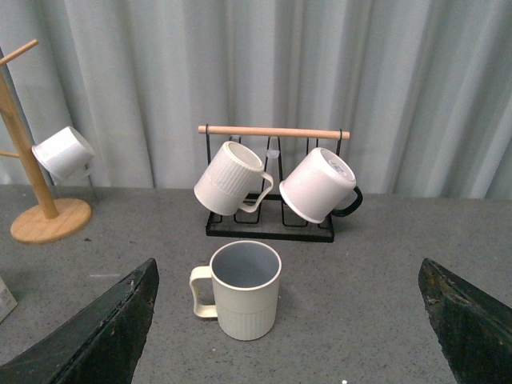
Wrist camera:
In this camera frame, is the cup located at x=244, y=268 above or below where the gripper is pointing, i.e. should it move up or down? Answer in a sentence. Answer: Pointing the TCP at the cup located at x=244, y=268 means moving it in the image down.
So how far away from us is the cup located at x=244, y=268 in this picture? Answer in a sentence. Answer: The estimated depth of the cup located at x=244, y=268 from the camera is 42.7 centimeters.
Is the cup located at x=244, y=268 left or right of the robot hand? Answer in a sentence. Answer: To line up with the cup located at x=244, y=268, the gripper must shift left.
